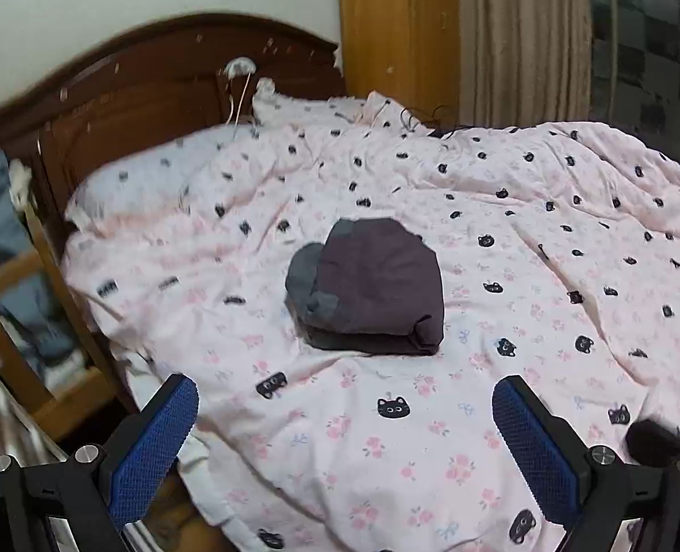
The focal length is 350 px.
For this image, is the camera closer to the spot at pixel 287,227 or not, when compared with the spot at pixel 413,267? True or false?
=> false
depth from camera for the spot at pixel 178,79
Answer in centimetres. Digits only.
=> 99.1
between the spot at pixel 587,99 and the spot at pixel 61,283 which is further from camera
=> spot at pixel 587,99
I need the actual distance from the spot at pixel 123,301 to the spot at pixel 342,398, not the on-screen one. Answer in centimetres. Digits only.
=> 31.2
